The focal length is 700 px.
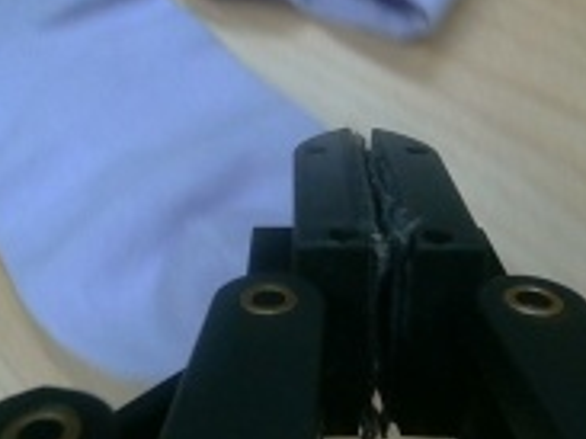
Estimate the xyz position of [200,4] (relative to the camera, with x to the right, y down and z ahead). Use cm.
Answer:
(-2.9, -6.6, 20.9)

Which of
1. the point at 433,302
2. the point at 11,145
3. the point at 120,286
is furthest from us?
the point at 11,145

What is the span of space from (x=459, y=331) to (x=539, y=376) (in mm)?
15

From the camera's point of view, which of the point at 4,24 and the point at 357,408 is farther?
the point at 4,24

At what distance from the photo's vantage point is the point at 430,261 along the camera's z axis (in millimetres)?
74

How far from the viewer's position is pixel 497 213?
0.171m

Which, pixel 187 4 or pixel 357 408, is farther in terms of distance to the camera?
pixel 187 4

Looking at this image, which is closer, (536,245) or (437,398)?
(437,398)

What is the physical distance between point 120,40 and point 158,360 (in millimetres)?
97

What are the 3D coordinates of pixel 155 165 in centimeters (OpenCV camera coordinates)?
(-3.6, -1.4, 18.0)

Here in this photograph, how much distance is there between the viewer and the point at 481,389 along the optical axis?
72 mm

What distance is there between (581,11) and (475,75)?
1.49 inches

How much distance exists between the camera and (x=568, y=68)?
0.611 feet

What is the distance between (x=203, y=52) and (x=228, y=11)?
20 millimetres

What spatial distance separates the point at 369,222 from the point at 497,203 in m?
0.102

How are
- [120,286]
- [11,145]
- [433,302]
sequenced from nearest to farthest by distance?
[433,302] → [120,286] → [11,145]

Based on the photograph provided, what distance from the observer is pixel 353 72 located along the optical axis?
0.193 m

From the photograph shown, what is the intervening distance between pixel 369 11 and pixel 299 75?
27 millimetres

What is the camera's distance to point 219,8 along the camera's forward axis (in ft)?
0.682

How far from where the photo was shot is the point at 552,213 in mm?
170

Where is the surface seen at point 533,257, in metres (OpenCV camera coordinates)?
(0.057, 0.009, 0.166)

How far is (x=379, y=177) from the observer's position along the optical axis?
0.296ft

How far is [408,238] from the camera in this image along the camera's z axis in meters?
0.077
